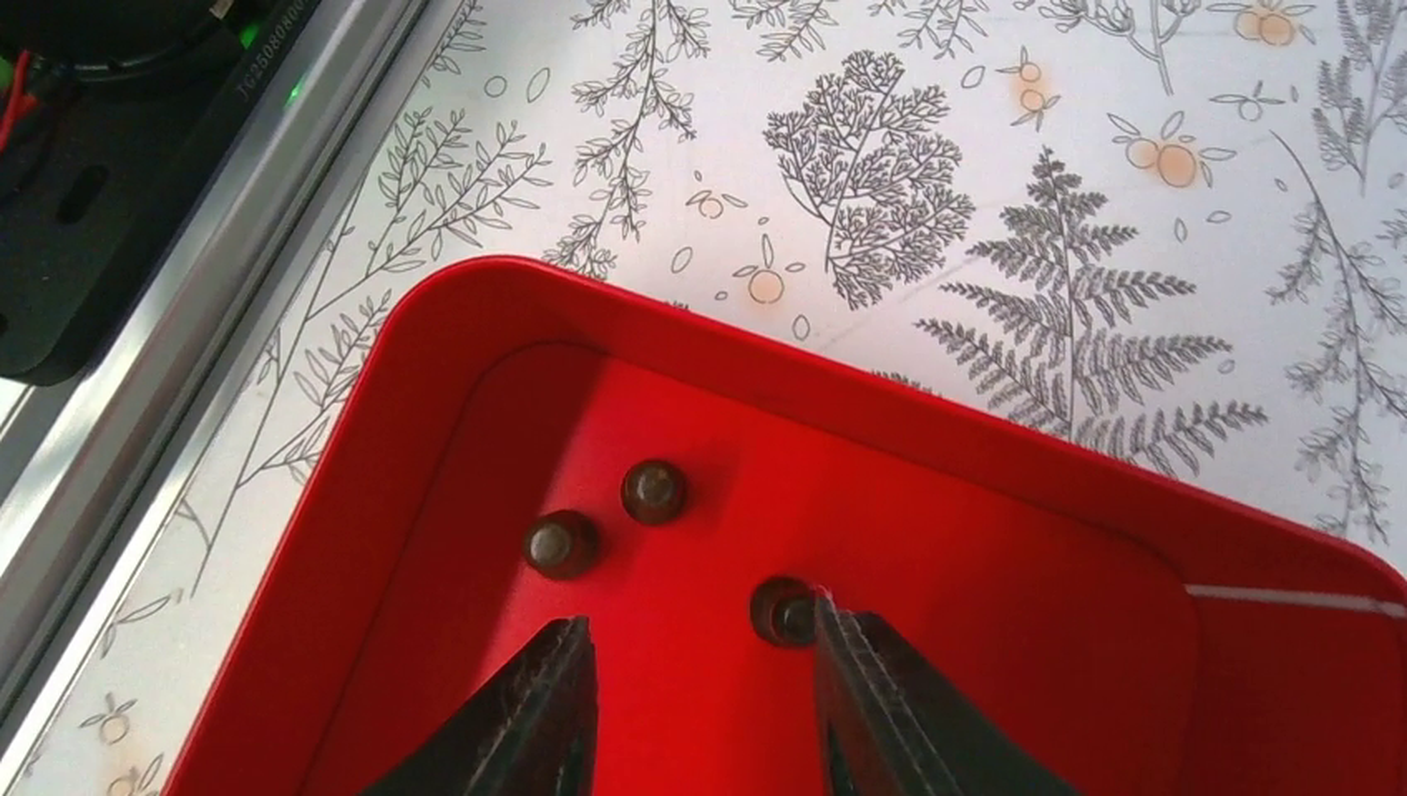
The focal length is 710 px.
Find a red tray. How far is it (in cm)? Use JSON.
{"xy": [1165, 634], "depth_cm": 16.7}
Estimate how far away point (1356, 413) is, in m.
0.184
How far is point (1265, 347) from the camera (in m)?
0.187
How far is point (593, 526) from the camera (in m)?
0.163
